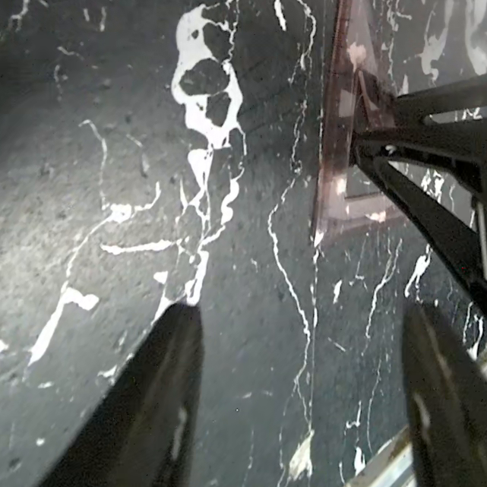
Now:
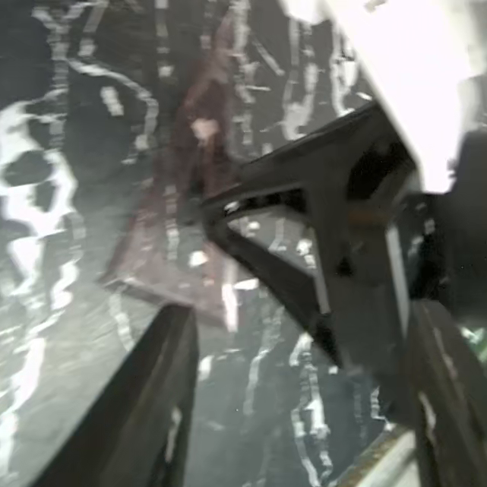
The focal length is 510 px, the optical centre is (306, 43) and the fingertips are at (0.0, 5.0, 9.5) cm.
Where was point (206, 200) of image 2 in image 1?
[359, 133]
